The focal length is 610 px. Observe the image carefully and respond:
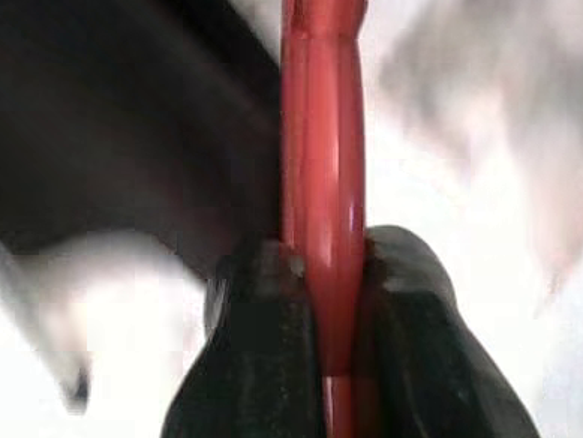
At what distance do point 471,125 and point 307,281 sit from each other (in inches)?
26.63

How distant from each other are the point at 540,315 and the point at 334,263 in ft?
2.07

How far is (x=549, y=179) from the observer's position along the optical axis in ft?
2.24

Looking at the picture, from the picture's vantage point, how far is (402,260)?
79mm

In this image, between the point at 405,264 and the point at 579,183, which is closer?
the point at 405,264

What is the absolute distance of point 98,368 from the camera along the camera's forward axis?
0.72m

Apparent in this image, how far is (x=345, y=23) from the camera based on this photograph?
81mm

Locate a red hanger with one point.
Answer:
(325, 170)

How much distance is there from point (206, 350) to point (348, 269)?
22mm

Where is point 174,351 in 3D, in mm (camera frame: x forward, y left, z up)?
(710, 138, -157)

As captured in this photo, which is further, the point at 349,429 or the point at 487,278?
the point at 487,278

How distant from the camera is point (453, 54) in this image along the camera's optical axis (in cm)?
74.4

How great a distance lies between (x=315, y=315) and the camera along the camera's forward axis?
3.10 inches

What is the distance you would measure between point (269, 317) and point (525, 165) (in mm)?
678

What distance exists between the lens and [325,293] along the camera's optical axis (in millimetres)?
81

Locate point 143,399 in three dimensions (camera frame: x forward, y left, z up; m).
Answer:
(0.702, 0.174, -0.211)

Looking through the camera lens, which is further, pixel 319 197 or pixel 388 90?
pixel 388 90

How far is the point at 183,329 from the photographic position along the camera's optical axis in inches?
28.14
